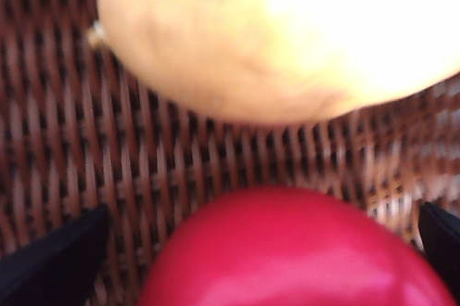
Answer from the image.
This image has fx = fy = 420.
- Is the red tomato at x=272, y=262 to the left or right of the basket at x=66, y=135 in the image? Format: JSON
- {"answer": "right"}
- would the basket at x=66, y=135 travel farther from the camera or closer to it on its way to the red tomato at x=272, y=262? Format: JSON
- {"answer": "closer"}
- Down or up in the picture: which way must the basket at x=66, y=135 go to end up at the red tomato at x=272, y=262? Format: JSON
- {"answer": "down"}
